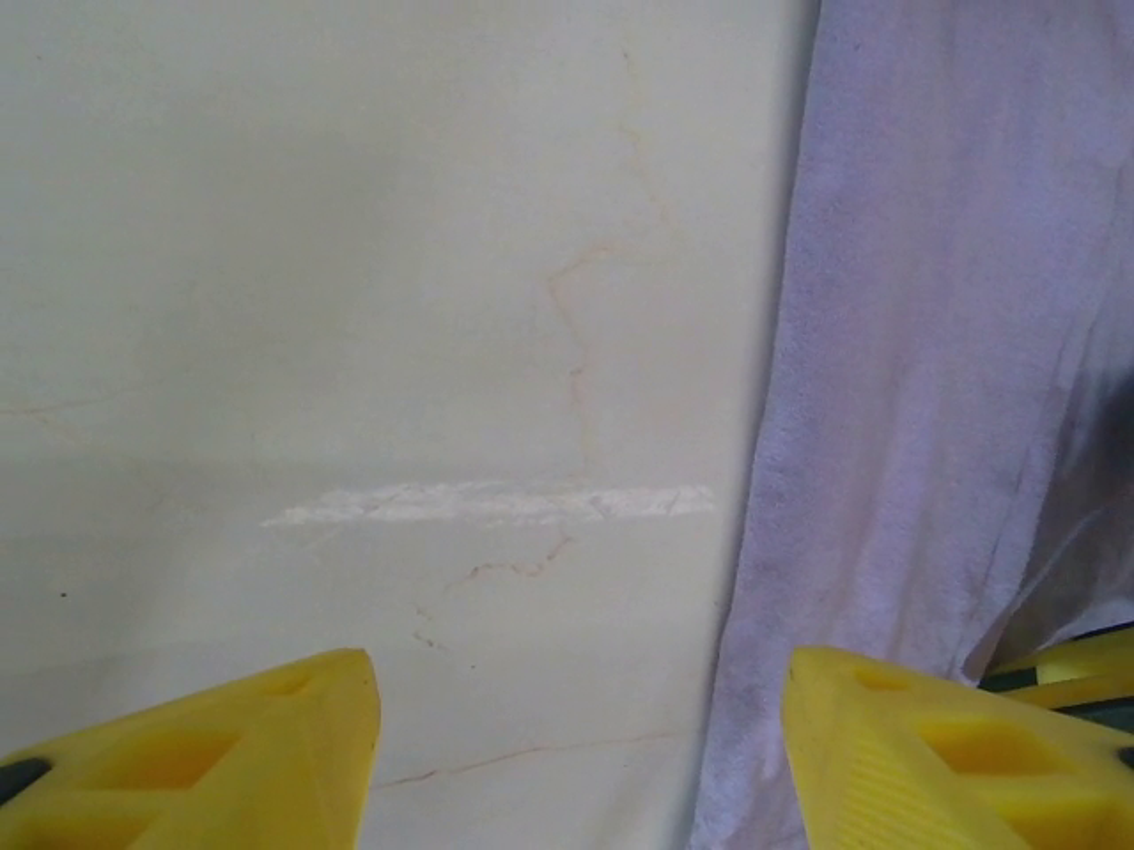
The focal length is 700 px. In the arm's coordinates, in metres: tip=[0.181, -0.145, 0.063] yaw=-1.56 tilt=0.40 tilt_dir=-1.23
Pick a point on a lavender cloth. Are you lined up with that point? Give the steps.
Lavender cloth: at (959, 264)
Where the gripper would land: (487, 530)
Gap right in the image ≈ 0.111 m
Gap up in the image ≈ 0.046 m
Image right, in the arm's axes = (cos(yaw), sin(yaw)) = (cos(-1.56), sin(-1.56)) = (0.011, -1.000)
Image up, in the arm's axes = (-sin(yaw), cos(yaw)) = (1.000, 0.011)
Move = gap right × image right + gap up × image up = 0.111 × (0.011, -1.000) + 0.046 × (1.000, 0.011) = (0.047, -0.110) m
Target = tip + move = (0.181, -0.145) + (0.047, -0.110) = (0.228, -0.255) m
Length of the move = √(0.047² + (-0.110)²) = 0.120 m
Lined up (within 0.02 m)? 0.120 ≥ 0.02, so no
